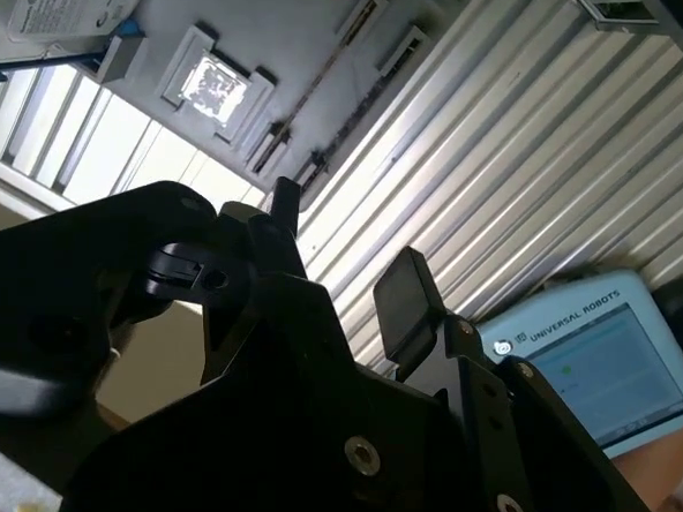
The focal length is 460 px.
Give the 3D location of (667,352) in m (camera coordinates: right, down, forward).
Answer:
(0.289, 0.086, 0.409)

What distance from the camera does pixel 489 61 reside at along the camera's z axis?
320 millimetres

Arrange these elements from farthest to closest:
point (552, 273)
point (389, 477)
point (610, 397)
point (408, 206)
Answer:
point (610, 397) > point (552, 273) > point (408, 206) > point (389, 477)

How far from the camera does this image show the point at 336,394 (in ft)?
0.23

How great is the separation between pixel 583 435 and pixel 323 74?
276 millimetres

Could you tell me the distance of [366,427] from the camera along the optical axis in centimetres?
6.8

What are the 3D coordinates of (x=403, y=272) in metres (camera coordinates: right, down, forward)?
(0.020, 0.005, 0.149)

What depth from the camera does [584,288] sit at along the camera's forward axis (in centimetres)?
38.0

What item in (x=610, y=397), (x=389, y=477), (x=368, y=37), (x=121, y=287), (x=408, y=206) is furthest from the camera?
(x=610, y=397)

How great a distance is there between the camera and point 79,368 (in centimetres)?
6.2

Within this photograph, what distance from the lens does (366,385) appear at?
0.276ft

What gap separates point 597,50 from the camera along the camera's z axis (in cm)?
31.9

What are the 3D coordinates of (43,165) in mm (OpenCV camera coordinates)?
(-231, -70, 343)

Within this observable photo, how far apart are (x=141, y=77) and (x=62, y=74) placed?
59 millimetres

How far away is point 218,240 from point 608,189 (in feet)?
1.20

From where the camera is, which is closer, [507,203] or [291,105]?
[291,105]

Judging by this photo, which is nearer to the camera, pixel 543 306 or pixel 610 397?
pixel 543 306

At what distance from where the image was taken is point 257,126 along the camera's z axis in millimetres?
325

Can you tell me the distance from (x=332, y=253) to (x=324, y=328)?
1.002ft

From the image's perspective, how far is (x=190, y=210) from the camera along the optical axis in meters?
0.10

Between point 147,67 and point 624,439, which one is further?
point 624,439

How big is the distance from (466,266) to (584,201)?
10.8 cm

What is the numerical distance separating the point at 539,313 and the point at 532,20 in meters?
0.23
